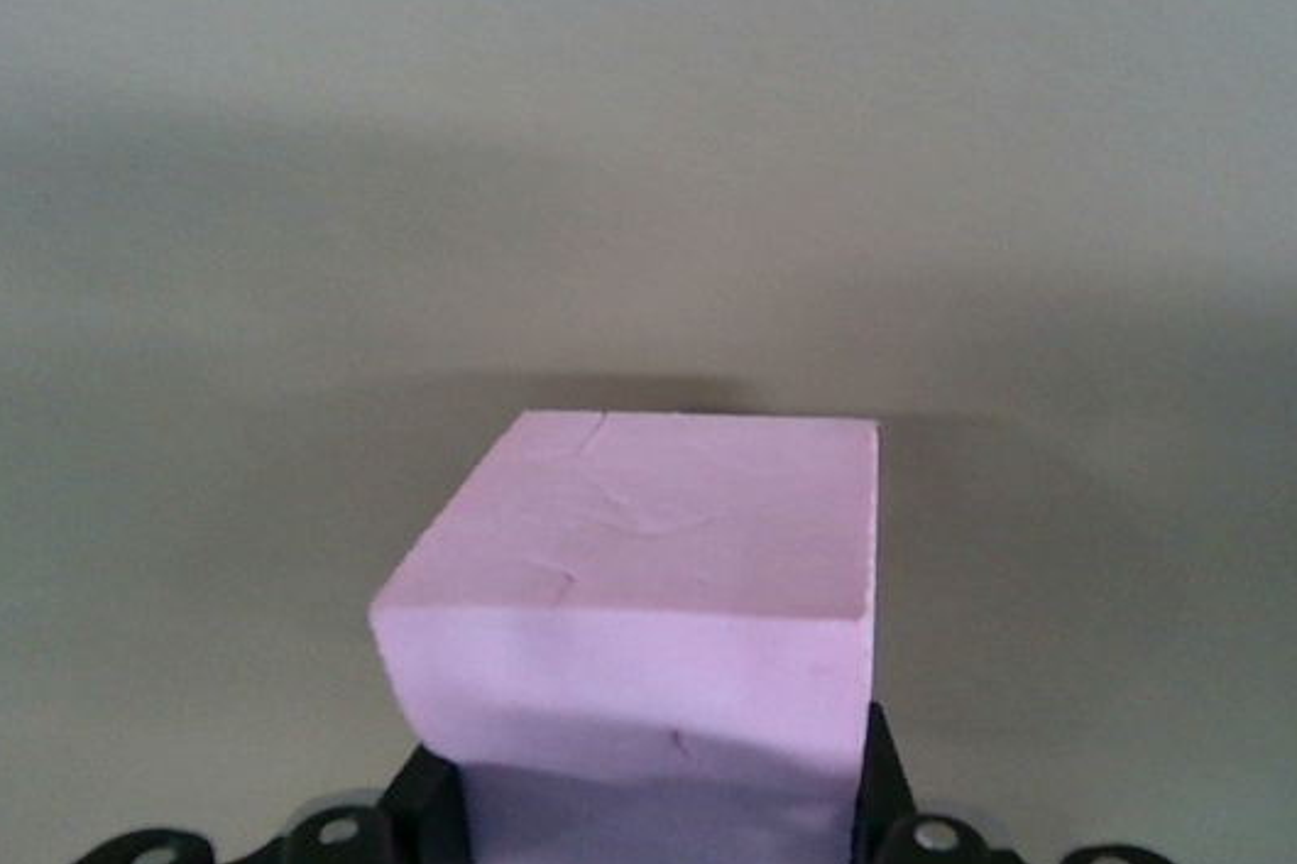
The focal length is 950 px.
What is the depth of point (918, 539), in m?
0.225
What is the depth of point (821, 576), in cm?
11.8
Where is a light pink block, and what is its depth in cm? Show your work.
Position in the image: (627, 627)
Edges: (393, 678), (870, 690)
Size in the image = sqrt((870 - 393)**2 + (690 - 678)**2) = 477 px
Real size ~ 6.0 cm
Distance from the camera = focal length * real size / size in the image = 950 * 6.0 / 477 = 11.9 cm
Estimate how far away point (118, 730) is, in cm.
25.5
